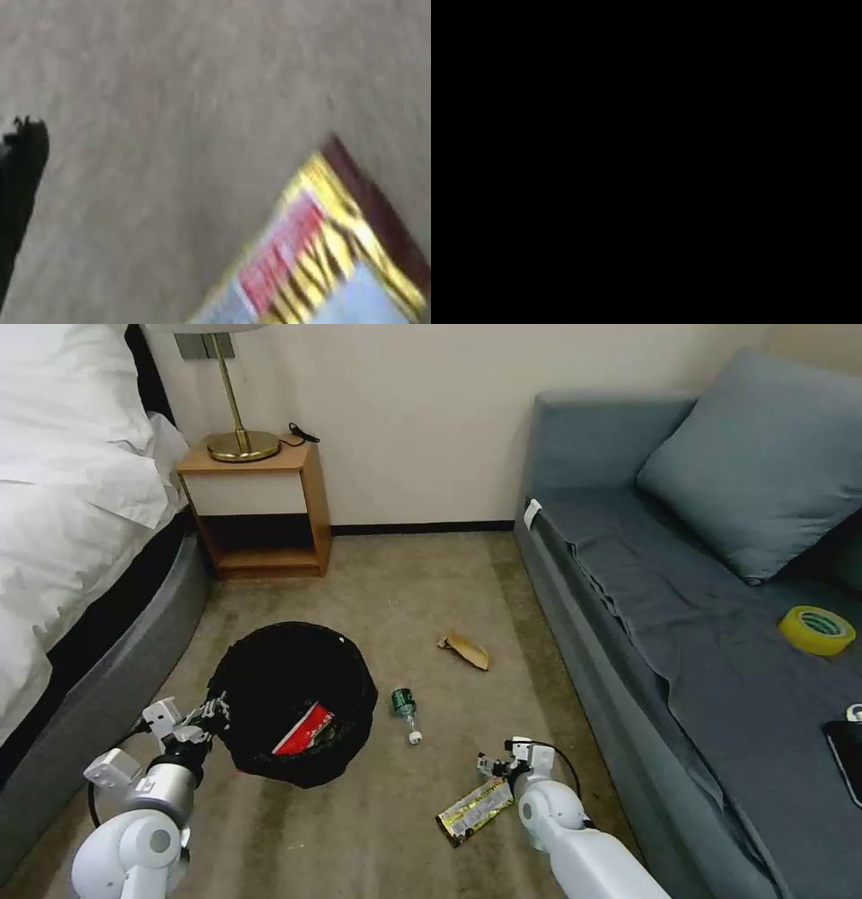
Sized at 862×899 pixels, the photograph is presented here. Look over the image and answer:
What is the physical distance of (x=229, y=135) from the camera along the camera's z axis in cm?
19.0

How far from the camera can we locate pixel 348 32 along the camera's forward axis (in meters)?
0.185

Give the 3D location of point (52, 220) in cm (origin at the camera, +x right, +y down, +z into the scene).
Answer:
(-6.2, 1.7, 20.2)

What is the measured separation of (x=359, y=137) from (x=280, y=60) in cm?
3.5

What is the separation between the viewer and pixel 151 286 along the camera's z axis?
7.35 inches

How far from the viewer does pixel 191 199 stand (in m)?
0.189

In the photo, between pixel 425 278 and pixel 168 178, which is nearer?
pixel 425 278

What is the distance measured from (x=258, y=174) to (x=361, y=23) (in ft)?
0.180

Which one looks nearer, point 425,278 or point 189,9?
point 425,278

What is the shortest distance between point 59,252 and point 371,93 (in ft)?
0.400

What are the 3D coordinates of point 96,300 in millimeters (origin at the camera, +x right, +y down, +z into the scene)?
(-43, 38, 191)

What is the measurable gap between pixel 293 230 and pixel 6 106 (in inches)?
4.93

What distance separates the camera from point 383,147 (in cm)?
17.5

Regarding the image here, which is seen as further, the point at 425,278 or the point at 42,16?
the point at 42,16

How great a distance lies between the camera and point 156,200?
0.192 meters

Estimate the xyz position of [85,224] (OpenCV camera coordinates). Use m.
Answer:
(-0.049, 0.018, 0.198)

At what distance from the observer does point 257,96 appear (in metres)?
0.190

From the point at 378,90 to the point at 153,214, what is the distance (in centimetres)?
8.6

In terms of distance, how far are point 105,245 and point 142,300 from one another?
0.021m

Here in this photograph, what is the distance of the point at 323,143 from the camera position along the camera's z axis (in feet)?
0.590

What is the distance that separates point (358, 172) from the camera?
17.4cm
